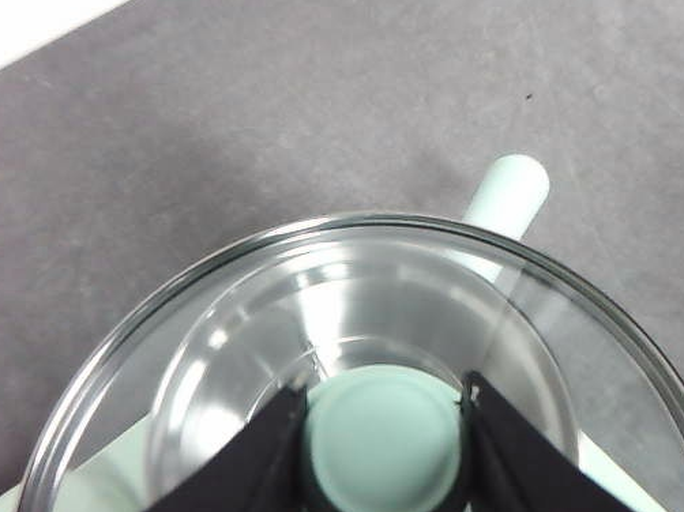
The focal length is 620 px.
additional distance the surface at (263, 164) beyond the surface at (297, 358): 265 millimetres
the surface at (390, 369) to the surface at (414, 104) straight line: 385 millimetres
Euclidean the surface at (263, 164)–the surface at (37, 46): 207 millimetres
